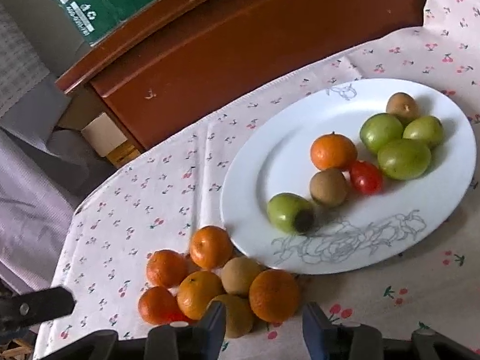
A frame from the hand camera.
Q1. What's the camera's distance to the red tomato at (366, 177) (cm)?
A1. Depth: 21.3 centimeters.

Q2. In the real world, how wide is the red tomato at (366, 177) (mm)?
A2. 22 millimeters

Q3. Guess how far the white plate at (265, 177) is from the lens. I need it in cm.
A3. Roughly 28.6 centimeters.

